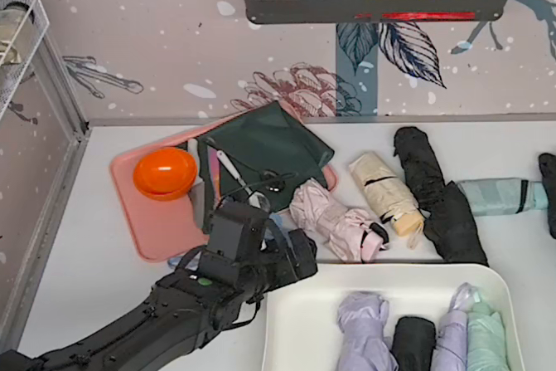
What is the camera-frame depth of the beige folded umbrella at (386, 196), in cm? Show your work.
Edges: (355, 157), (417, 234)
Actual span ≈ 18.3 cm
Span in the image = √((417 - 355)² + (234 - 157)²) = 99 px
Focal length ≈ 600 px
Distance from the camera = focal length × actual span / span in the image = 600 × 18.3 / 99 = 110.9 cm
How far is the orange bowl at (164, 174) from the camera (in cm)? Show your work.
Edges: (132, 174), (195, 174)
Actual span ≈ 10.8 cm
Span in the image = 195 - 132 = 63 px
Distance from the camera = focal length × actual span / span in the image = 600 × 10.8 / 63 = 102.9 cm
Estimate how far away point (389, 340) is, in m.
0.903
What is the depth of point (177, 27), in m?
1.119
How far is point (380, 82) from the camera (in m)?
1.226
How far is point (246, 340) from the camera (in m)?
0.924
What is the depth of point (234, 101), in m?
1.251
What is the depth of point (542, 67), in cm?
121.2
